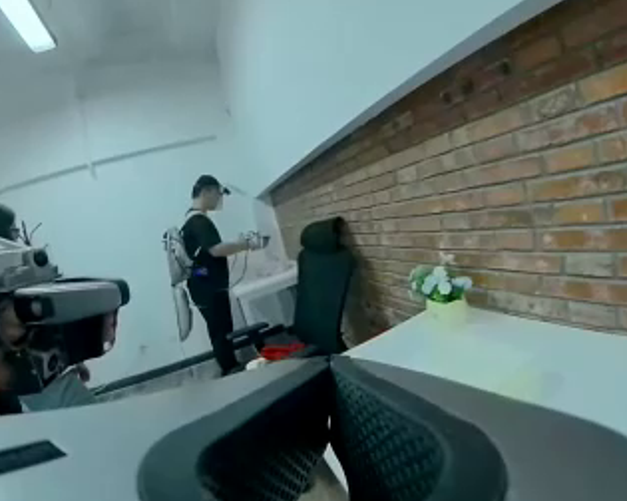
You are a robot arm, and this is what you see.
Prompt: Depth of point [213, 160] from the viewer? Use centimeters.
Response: 283.4 cm

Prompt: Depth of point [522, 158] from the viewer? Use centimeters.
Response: 58.7 cm

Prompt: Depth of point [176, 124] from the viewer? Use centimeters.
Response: 271.2 cm

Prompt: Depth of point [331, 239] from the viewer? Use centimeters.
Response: 150.0 cm

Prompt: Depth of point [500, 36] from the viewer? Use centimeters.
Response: 50.9 cm

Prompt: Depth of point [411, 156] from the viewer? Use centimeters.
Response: 94.1 cm

